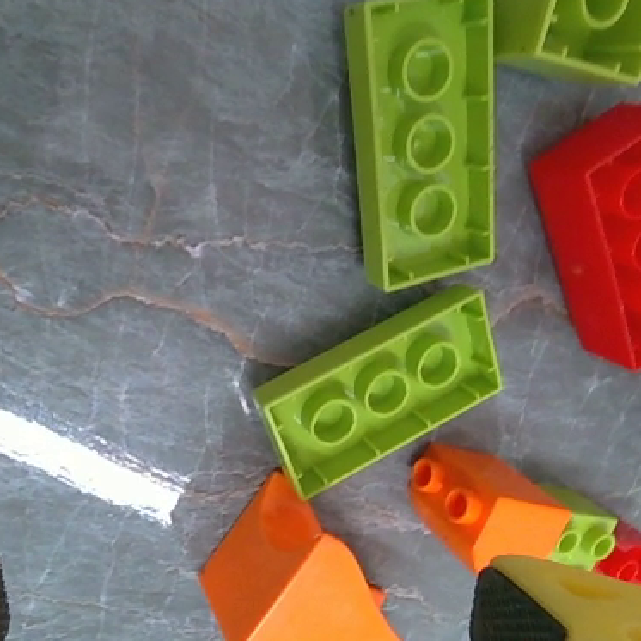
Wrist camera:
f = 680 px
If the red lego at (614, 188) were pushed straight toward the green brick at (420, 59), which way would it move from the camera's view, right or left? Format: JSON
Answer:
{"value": "left"}
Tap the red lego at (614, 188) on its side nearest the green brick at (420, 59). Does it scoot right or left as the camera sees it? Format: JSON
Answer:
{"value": "right"}
